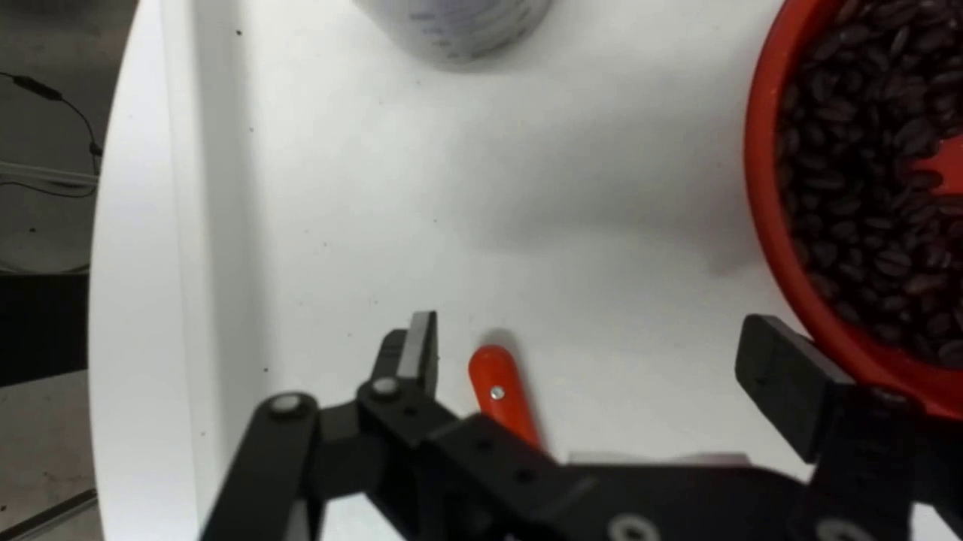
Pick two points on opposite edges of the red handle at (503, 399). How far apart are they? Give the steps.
Actual span ≈ 1.8 cm
Opposite edges: (480, 407), (523, 393)
Span in pixels = √((523 − 480)² + (407 − 393)²) = 45 px
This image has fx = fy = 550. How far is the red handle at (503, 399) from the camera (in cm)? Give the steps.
Distance from the camera = focal length × actual span ÷ span in pixels = 550 × 1.8 ÷ 45 = 22.0 cm
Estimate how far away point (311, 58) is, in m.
0.222
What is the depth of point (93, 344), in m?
0.236
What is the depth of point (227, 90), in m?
0.217
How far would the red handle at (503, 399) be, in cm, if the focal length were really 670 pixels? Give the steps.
Distance from the camera = focal length × actual span ÷ span in pixels = 670 × 1.8 ÷ 45 = 26.8 cm
